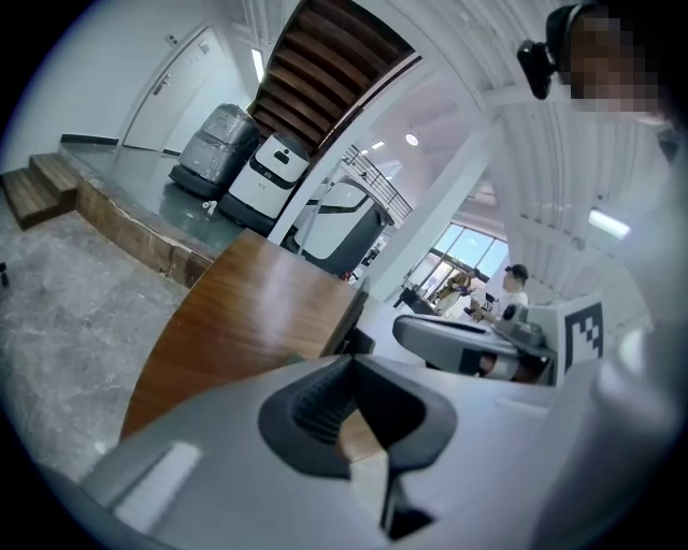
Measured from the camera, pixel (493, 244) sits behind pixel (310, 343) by four hundred thirty-one centimetres.
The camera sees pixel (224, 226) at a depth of one hundred twenty-four centimetres.
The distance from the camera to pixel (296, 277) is forty-two centimetres.
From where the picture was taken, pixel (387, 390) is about seven centimetres away.
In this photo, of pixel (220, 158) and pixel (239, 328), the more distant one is pixel (220, 158).
